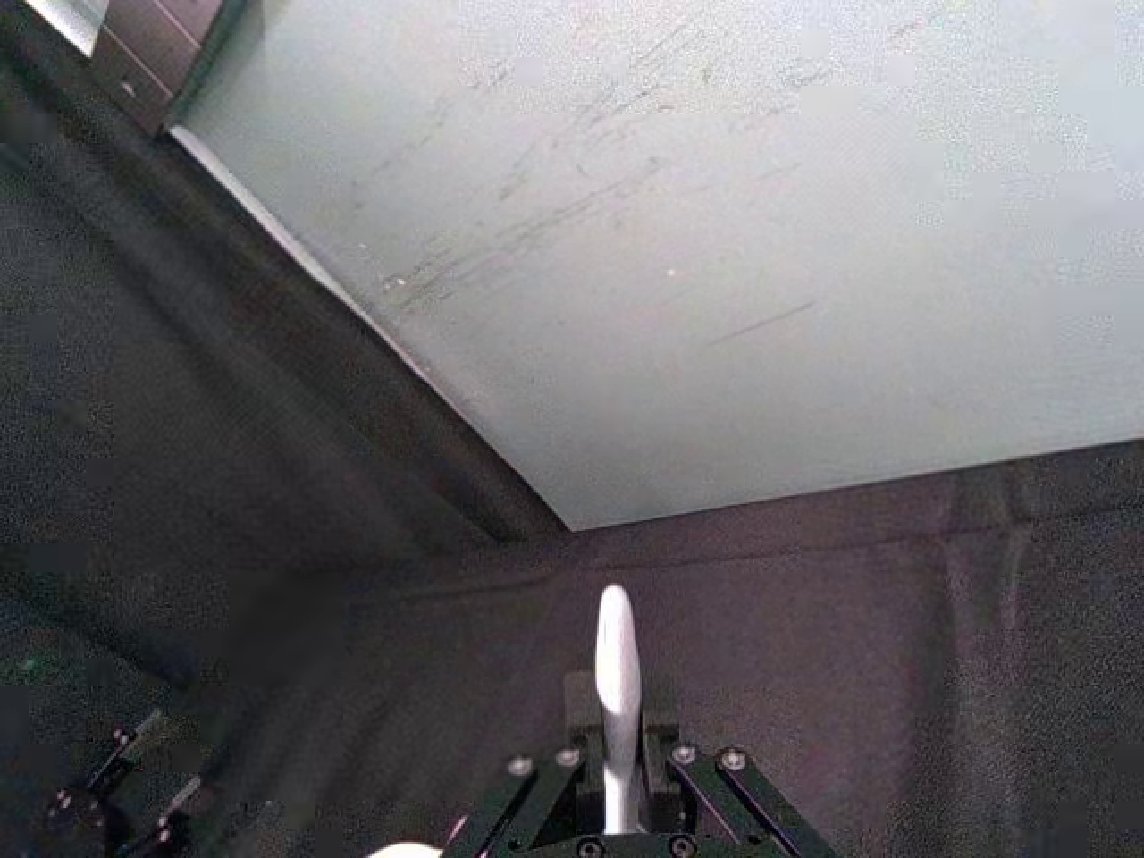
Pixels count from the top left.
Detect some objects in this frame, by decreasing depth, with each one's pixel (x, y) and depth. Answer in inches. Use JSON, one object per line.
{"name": "black curtain", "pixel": [192, 424], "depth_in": 33.6}
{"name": "black curtain", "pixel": [951, 665], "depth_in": 11.3}

